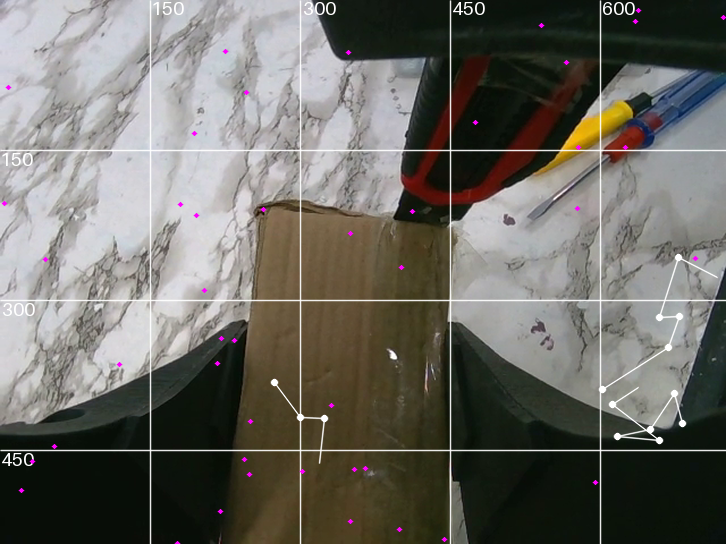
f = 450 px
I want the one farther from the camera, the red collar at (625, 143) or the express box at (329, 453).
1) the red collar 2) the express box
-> 1
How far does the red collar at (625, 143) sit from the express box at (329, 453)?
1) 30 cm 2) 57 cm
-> 1
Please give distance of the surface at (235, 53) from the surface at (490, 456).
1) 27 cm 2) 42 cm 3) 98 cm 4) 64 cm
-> 2
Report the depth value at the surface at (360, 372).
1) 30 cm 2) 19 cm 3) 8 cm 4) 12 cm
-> 4
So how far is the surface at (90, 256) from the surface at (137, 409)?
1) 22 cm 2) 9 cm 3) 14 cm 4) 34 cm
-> 4
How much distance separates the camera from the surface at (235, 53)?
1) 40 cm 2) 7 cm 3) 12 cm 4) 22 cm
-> 1
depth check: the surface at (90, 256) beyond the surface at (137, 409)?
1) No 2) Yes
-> 2
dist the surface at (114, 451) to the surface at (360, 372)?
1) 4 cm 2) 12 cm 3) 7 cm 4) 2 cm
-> 3
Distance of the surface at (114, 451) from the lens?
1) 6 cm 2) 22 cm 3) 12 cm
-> 1
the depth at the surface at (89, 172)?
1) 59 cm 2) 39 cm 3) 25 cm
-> 2
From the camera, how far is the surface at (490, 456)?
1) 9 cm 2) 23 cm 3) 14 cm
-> 1
